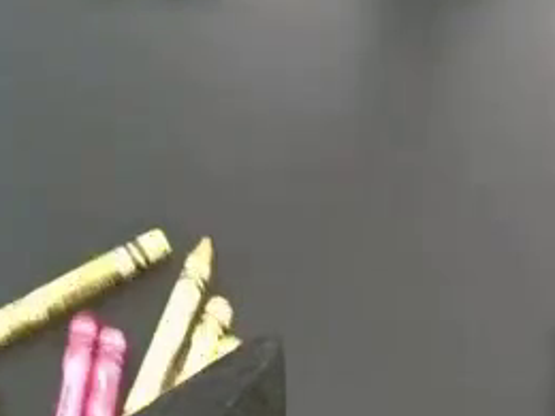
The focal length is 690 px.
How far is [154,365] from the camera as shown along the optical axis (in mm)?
248

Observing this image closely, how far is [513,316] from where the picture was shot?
0.953ft

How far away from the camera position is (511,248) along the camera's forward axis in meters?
0.315

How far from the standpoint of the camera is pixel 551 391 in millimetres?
270

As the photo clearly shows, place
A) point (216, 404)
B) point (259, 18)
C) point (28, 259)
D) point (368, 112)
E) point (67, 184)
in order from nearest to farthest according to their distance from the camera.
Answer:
point (216, 404)
point (28, 259)
point (67, 184)
point (368, 112)
point (259, 18)

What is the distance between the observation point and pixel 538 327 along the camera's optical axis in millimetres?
289

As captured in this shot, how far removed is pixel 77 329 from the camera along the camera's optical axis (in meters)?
0.254

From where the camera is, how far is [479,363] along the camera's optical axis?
0.273 meters

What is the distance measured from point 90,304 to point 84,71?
12.8cm

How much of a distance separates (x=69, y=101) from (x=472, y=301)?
201mm

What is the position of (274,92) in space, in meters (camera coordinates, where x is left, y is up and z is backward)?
(0.000, 0.057, -0.357)

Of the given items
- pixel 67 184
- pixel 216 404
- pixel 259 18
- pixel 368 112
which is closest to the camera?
pixel 216 404

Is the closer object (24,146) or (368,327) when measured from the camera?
(368,327)

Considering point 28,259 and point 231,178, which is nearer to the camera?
point 28,259

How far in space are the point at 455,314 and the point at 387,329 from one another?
3.3 centimetres

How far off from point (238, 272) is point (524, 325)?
126 mm

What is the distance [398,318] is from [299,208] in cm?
6.7

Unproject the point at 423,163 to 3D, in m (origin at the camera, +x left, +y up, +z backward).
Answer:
(-0.074, 0.022, -0.342)

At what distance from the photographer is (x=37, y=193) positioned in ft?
0.971

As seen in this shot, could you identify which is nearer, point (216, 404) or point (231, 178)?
point (216, 404)

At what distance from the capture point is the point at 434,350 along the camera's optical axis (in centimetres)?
27.4

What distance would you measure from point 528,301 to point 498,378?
0.045m

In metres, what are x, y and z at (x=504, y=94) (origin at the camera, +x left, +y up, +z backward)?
(-0.131, 0.065, -0.388)
